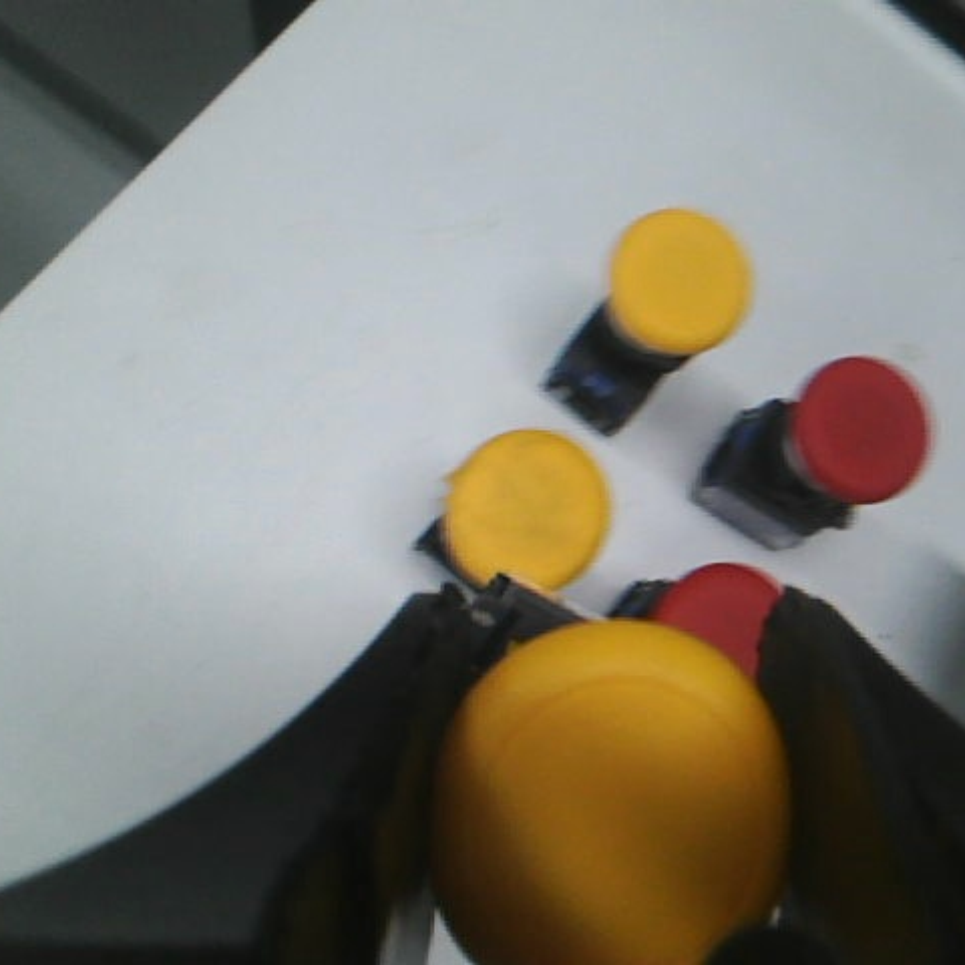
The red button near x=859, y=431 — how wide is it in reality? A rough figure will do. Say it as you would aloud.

Four centimetres

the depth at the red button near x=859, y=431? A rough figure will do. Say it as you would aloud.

Twenty-five centimetres

